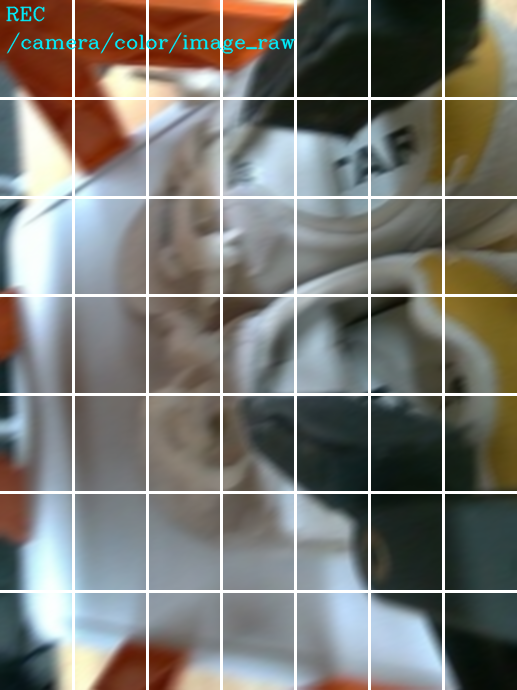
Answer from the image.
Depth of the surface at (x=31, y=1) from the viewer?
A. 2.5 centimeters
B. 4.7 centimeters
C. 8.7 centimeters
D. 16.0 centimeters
D
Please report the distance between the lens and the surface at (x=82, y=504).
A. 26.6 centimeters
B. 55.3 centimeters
A
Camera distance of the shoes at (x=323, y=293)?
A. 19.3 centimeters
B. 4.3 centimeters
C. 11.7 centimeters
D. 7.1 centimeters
C
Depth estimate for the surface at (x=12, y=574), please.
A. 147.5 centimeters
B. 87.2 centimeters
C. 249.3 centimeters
A
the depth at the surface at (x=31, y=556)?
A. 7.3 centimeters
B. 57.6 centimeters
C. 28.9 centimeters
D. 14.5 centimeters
C
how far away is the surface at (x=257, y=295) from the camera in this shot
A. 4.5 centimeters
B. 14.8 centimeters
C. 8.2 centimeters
B
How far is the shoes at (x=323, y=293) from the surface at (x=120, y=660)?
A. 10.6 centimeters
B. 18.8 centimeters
B
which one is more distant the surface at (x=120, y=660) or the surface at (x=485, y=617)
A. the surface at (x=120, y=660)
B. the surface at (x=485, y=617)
A
